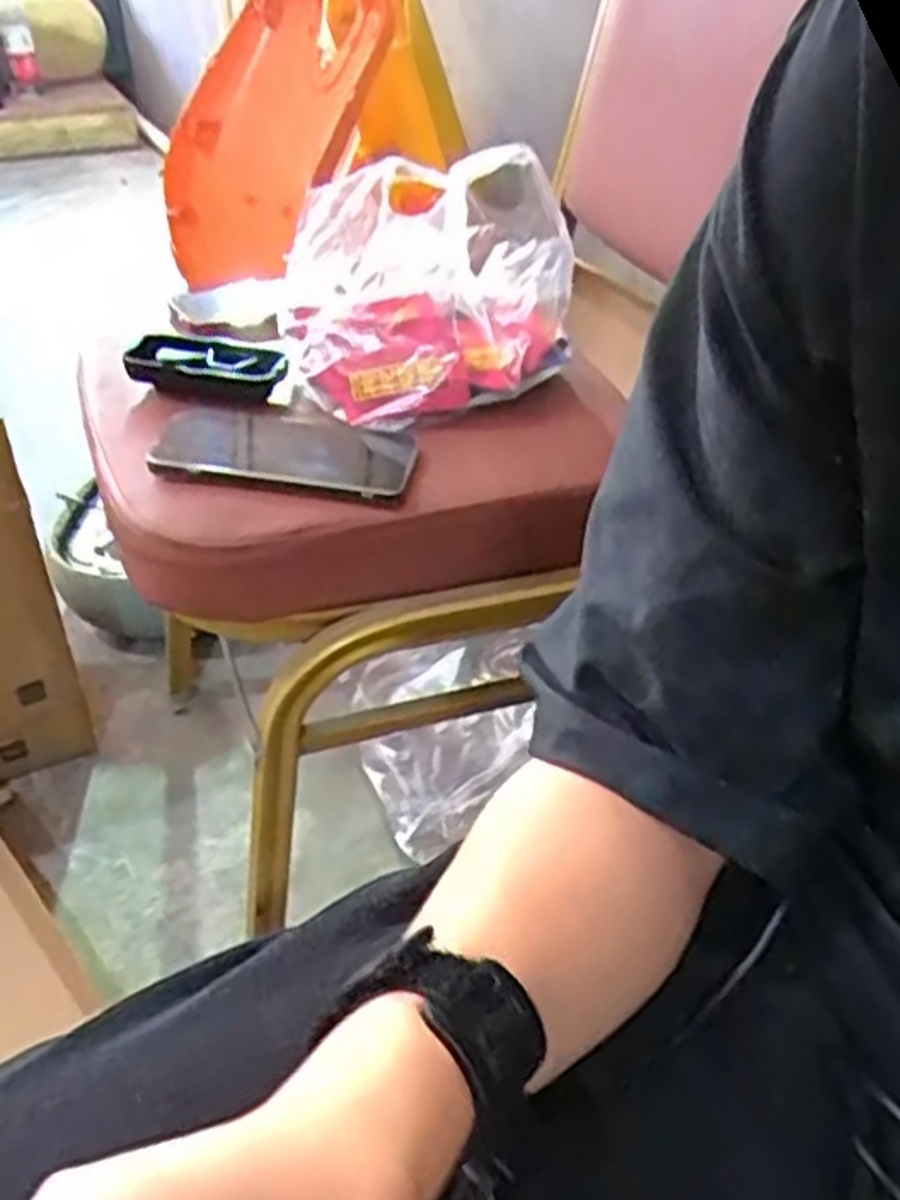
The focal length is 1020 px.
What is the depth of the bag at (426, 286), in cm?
73.4
